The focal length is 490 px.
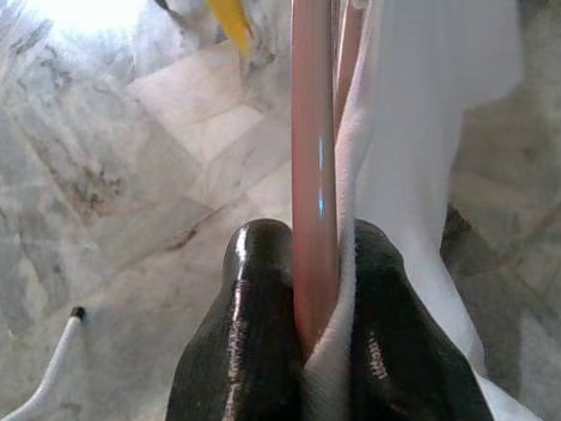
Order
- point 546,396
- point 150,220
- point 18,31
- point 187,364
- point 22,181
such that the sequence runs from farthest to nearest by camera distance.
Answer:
1. point 18,31
2. point 22,181
3. point 150,220
4. point 546,396
5. point 187,364

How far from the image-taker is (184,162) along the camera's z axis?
107.3cm

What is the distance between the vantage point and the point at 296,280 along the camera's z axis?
0.220 feet

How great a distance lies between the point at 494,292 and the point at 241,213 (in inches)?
18.78

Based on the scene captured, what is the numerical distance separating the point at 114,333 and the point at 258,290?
1026mm

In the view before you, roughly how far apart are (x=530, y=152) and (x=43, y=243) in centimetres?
107.7

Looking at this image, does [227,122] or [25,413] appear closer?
[25,413]

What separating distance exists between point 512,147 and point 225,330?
0.873 meters

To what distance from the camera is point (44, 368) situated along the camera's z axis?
1.045 metres

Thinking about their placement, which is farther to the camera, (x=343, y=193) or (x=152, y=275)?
(x=152, y=275)

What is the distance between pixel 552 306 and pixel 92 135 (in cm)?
107.8

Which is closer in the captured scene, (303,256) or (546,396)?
(303,256)

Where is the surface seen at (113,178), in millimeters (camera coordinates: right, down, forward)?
(-398, -76, 1152)

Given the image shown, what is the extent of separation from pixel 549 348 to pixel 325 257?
2.386 feet

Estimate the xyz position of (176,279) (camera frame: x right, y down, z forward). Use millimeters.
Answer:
(-210, 138, 978)

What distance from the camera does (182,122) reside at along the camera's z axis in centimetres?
112.1

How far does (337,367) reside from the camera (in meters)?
0.060

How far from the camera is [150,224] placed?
1055 millimetres

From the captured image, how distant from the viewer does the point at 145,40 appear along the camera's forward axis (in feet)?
4.255

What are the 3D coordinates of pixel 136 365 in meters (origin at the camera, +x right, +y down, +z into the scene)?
(-0.284, 0.306, 0.951)

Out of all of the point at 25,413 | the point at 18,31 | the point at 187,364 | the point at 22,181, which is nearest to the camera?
the point at 187,364

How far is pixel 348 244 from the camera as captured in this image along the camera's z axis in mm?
70

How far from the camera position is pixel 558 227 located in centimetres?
72.0
